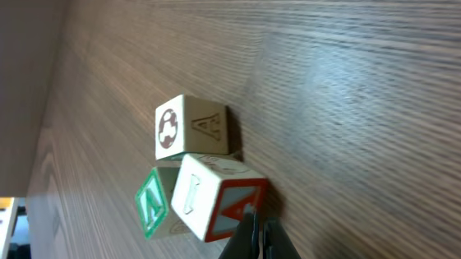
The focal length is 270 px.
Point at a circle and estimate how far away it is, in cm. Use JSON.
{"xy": [167, 135], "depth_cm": 13.9}
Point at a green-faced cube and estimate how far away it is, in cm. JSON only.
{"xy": [161, 223], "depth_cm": 13.6}
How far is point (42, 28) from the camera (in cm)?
55.1
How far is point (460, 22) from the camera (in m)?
0.084
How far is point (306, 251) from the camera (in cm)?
11.1
